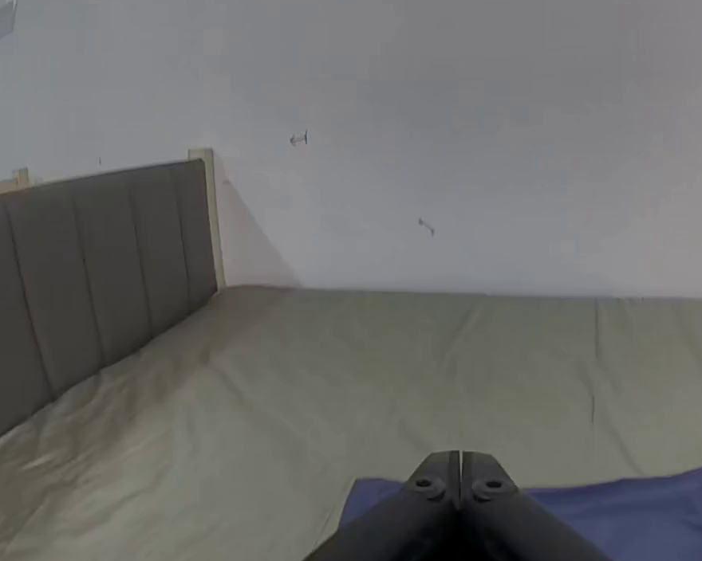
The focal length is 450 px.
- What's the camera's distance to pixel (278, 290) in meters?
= 1.205
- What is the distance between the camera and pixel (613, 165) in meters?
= 0.933
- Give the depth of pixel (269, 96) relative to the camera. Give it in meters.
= 1.115
